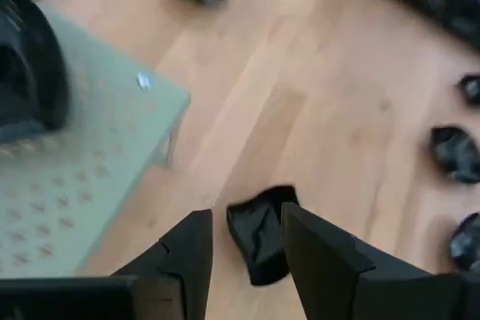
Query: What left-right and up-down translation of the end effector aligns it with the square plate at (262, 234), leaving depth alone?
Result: For the TCP to aim directly at the square plate, the required in-plane correction is 3.8 centimeters to the right and 12.4 centimeters down.
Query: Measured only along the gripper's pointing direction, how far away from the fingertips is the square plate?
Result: In the pointing direction, the distance still to close between the jaws and the square plate is 17.1 centimeters.
